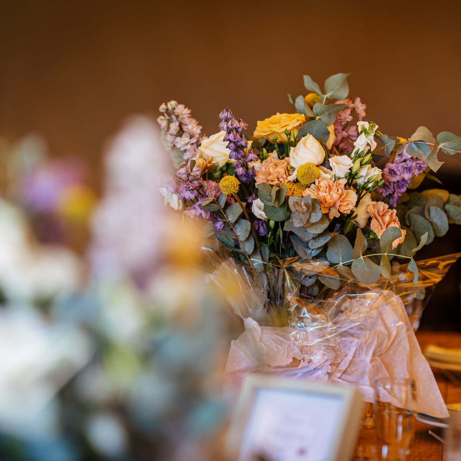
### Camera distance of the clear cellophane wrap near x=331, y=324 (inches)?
Maybe 51.2 inches.

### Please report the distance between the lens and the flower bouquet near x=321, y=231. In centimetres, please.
It's about 126.8 centimetres away.

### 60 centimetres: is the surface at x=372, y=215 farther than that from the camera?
yep

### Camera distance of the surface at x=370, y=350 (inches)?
Maybe 51.7 inches.

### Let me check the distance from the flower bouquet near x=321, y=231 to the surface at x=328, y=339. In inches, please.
I'd say 6.1 inches.

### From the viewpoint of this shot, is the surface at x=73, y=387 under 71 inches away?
yep

